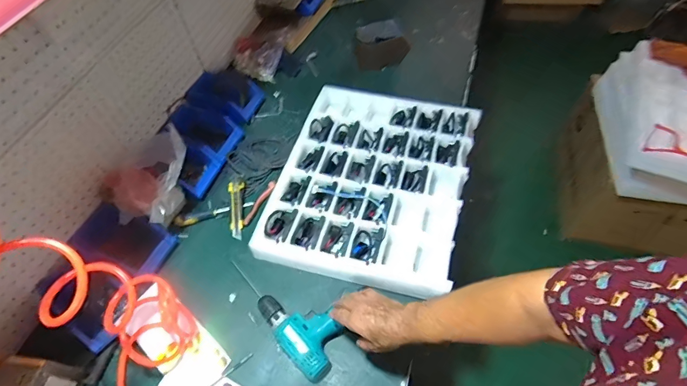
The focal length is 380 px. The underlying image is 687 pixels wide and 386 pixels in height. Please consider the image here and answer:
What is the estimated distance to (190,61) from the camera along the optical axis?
3.551ft

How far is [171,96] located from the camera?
41.20 inches

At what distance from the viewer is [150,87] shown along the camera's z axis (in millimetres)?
972

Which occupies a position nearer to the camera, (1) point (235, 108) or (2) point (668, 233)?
(1) point (235, 108)

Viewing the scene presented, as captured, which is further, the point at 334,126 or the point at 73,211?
the point at 334,126

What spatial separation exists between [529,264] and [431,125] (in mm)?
1217

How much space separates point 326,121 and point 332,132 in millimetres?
37

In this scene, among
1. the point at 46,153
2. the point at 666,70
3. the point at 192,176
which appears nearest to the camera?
the point at 46,153

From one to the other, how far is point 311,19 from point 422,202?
84.4 cm

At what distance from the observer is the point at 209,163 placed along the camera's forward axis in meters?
0.995

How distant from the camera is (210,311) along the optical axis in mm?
827

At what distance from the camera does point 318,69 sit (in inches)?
50.37

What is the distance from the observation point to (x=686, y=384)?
8.29 inches

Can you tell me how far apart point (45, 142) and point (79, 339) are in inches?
14.87

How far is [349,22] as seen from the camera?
147.2cm

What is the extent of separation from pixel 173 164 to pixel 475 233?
1551mm

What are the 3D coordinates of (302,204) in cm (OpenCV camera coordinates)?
(-9.5, 2.7, 88.6)

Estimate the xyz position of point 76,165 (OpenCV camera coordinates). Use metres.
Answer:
(-0.563, -0.059, 0.812)

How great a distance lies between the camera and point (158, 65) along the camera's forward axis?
0.982 m

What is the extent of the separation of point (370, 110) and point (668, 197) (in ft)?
3.406

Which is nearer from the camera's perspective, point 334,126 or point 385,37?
point 334,126

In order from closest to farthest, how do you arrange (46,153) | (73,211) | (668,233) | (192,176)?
(46,153)
(73,211)
(192,176)
(668,233)

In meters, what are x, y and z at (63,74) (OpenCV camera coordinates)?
(-0.535, -0.226, 0.736)
